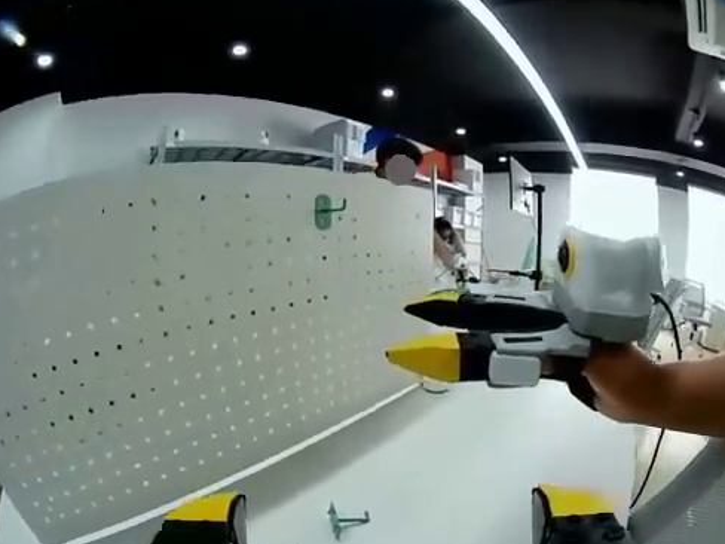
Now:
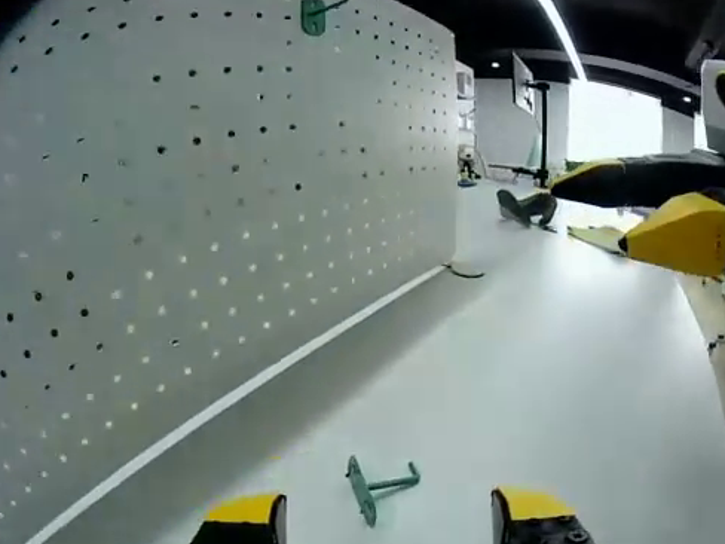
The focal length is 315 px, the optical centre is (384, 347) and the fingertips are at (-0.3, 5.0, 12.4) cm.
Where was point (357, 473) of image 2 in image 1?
[333, 512]
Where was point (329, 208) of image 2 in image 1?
[326, 338]
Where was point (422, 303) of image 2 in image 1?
[398, 413]
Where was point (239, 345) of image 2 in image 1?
[239, 433]
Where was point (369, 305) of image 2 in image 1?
[359, 410]
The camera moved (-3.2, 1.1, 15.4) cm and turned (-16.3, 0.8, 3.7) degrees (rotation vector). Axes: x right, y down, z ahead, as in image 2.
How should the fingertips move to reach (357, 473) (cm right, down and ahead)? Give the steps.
Match in image 1: (333, 512)
Lens distortion: too large to triangulate
Depth by eye ≈ 17.4 cm
Right of the camera ≈ -1.5 cm
Down from the camera ≈ 7.4 cm
Offset = (right, down, depth) - fingertips = (-1.5, 7.4, 17.4) - (-0.3, 5.0, 12.4) = (-1.2, 2.4, 5.0) cm
Between the fingers? no
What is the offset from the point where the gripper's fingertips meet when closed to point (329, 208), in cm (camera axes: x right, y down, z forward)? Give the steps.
Match in image 1: (326, 338)
Lens distortion: too large to triangulate
Depth by eye ≈ 25.2 cm
Right of the camera ≈ -4.8 cm
Down from the camera ≈ -12.1 cm
Offset = (right, down, depth) - fingertips = (-4.8, -12.1, 25.2) - (-0.3, 5.0, 12.4) = (-4.5, -17.1, 12.8) cm
Between the fingers? no
